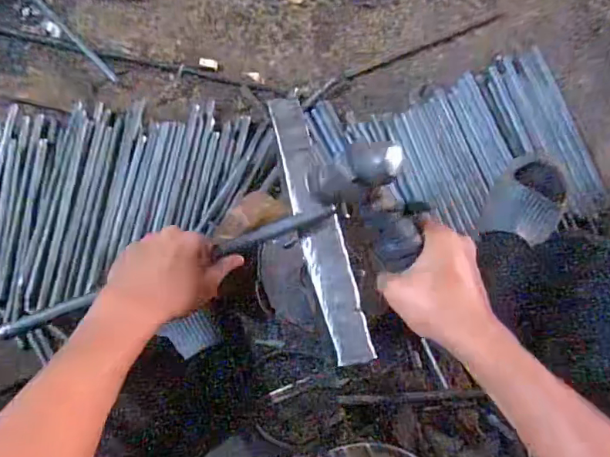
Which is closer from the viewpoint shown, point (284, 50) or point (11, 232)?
point (11, 232)

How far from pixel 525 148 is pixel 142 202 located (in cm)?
69.7

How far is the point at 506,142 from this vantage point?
0.888 metres

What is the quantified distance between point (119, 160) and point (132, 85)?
0.524 ft

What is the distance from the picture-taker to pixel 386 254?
1.373 feet

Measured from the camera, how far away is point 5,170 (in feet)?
2.880

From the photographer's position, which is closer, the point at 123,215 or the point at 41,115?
the point at 123,215

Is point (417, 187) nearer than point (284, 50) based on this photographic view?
Yes

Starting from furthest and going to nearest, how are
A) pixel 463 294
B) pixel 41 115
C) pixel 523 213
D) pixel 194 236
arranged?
pixel 41 115, pixel 523 213, pixel 194 236, pixel 463 294

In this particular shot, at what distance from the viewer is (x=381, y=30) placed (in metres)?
0.969

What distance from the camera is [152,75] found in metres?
0.931

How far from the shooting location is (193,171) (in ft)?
2.845

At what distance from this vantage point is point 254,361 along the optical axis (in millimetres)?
834

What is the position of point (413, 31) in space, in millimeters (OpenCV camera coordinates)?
(215, -386, 971)

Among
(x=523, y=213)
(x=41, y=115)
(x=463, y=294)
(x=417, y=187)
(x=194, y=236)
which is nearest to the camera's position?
(x=463, y=294)

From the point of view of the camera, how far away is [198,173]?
867 millimetres

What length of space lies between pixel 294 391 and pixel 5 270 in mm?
546

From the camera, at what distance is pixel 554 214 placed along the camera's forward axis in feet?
2.301

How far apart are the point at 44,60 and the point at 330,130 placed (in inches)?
22.26

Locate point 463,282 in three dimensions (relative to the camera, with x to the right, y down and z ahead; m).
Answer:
(0.130, 0.045, 0.391)

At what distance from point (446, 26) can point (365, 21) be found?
160 millimetres

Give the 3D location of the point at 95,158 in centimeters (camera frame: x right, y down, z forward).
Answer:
(-37.0, -12.2, 86.4)

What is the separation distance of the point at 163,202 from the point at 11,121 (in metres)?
0.338
